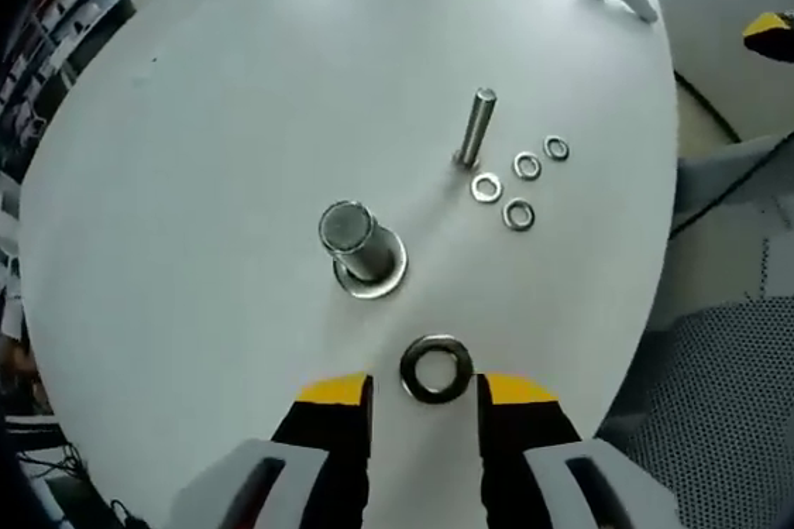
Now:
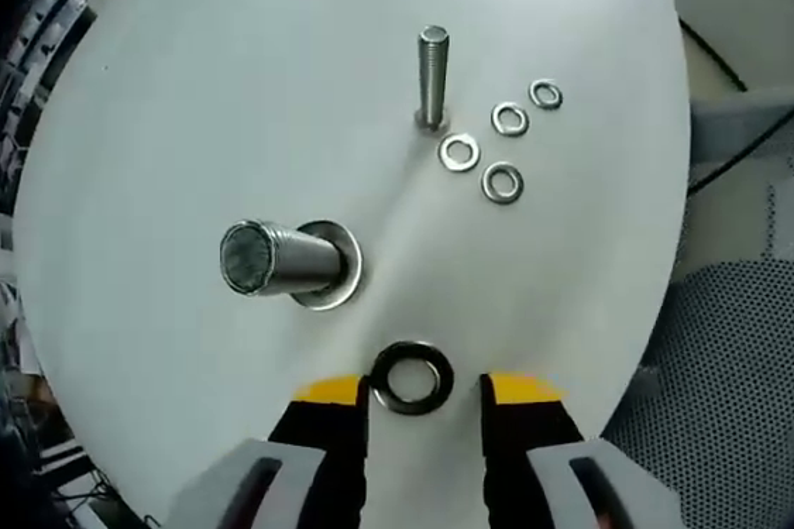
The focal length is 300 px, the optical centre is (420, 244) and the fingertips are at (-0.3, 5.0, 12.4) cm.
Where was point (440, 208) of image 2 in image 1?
[469, 230]
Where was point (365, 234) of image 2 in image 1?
[407, 243]
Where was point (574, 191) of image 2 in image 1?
[575, 226]
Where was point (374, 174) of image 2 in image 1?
[416, 196]
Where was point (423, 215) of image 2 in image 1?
[455, 233]
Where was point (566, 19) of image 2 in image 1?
[577, 83]
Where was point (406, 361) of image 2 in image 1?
[433, 352]
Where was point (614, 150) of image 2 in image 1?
[609, 196]
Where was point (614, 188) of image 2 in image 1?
[607, 227]
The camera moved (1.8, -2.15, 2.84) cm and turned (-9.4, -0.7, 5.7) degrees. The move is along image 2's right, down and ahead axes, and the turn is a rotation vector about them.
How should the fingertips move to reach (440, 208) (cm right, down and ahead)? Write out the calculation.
Match in image 1: (469, 230)
Lens distortion: small
With the camera's turn undone = (469, 230) rotated by (9.4, 0.7, -5.7) degrees = (470, 175)
Shift in y = 175 - 208 = -33 px
Pixels from centre = 175 - 244 = -69 px
Depth = (focal length · move down - pixels from centre · move ahead) / shift = (300 · (-2.15) - (-69) · 2.84) / (-33) = (-645 - (-195.96)) / (-33) = -449.04 / (-33) = 13.6 cm
Right of the camera = (x - centre x) · depth / focal length = (440 - 420) · 13.6 / 300 = 0.9 cm
Down from the camera = (y - centre y) · depth / focal length = (208 - 244) · 13.6 / 300 = -1.6 cm
From the fingertips = (right, down, depth) - fingertips = (0.9, -1.6, 13.6) - (-0.3, 5.0, 12.4) = (1.2, -6.6, 1.2) cm
Would the fingertips close on that exact spot? no
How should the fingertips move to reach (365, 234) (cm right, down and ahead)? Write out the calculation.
Match in image 1: (407, 243)
Lens distortion: small
With the camera's turn undone = (407, 243) rotated by (9.4, 0.7, -5.7) degrees = (408, 195)
Shift in x = 408 - 365 = 43 px
Pixels from centre = 408 - 420 = -12 px
Depth = (focal length · move right - pixels from centre · move ahead) / shift = (300 · 1.8 - (-12) · 2.84) / 43 = (540 - (-34.08)) / 43 = 574.08 / 43 = 13.4 cm
Right of the camera = (x - centre x) · depth / focal length = (365 - 420) · 13.4 / 300 = -2.5 cm
Down from the camera = (y - centre y) · depth / focal length = (234 - 244) · 13.4 / 300 = -0.4 cm
From the fingertips = (right, down, depth) - fingertips = (-2.5, -0.4, 13.4) - (-0.3, 5.0, 12.4) = (-2.2, -5.4, 1.0) cm
Would the fingertips close on that exact spot? no
